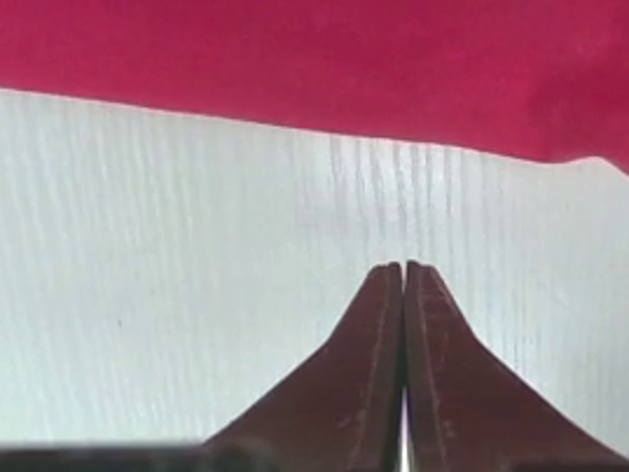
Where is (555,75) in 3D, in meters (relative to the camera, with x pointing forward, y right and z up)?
(0.217, 0.059, 0.039)

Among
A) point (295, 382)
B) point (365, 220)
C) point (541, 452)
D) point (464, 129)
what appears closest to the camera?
point (541, 452)

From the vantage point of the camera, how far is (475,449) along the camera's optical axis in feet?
0.249

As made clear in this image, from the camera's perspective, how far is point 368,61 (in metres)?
0.227

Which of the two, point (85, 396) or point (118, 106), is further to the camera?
point (85, 396)

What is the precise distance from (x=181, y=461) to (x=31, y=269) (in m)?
0.247

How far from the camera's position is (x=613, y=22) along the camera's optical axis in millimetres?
204

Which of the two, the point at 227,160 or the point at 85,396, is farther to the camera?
the point at 85,396

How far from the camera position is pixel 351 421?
3.34 inches

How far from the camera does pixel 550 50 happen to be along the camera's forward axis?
0.214 metres

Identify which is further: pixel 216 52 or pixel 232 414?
pixel 232 414

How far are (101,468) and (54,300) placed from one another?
0.814 ft

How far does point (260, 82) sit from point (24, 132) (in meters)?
0.067

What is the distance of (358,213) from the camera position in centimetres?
25.2

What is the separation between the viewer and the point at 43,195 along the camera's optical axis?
0.259m

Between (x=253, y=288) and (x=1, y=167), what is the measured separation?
7.6cm

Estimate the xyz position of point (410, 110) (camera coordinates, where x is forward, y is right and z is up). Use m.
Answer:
(0.230, 0.025, 0.032)

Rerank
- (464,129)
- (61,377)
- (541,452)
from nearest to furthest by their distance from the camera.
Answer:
(541,452), (464,129), (61,377)

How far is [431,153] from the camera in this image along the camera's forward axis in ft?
0.791

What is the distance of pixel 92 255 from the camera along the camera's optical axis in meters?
0.266

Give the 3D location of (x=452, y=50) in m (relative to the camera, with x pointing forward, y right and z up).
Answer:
(0.221, 0.034, 0.046)

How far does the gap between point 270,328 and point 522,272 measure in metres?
0.075
